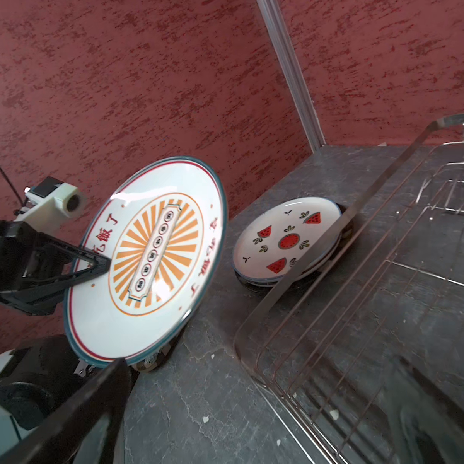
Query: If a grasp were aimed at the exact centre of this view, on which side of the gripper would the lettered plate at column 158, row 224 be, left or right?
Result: left
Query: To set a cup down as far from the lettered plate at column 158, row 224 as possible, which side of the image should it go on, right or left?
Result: right
